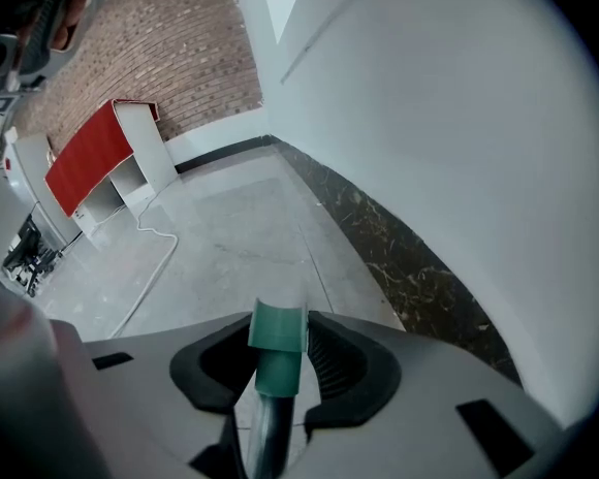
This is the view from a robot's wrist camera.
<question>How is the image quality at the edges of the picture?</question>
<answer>The view is curved by a wide-angle lens, with dark corners and blurry shapes close to the camera.</answer>
<question>Is the camera more than 14 cm away from the point at <280, 229>? Answer in JSON.</question>
<answer>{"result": true}</answer>
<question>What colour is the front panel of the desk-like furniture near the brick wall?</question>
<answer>It is red.</answer>
<question>Check whether the dark marbled skirting @ <412, 273> lies at a greater depth than the point at <186, 251>. Answer in JSON.</question>
<answer>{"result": false}</answer>
<question>How much larger is the depth of the point at <209, 190> than that of the point at <217, 307> in cm? Answer in JSON.</question>
<answer>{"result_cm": 38}</answer>
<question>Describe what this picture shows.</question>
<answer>A wide-angle view from a gripper holding a green and dark object between its black fingers, above a pale shiny floor with a white wall, a brick-patterned wall and a red and white piece of furniture in the background.</answer>
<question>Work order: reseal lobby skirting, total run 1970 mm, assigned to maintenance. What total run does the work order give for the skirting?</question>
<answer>1970 mm</answer>
<question>Depth estimate for the point @ <237, 232>, please. Measure in cm. Answer in JSON.</question>
<answer>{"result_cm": 31}</answer>
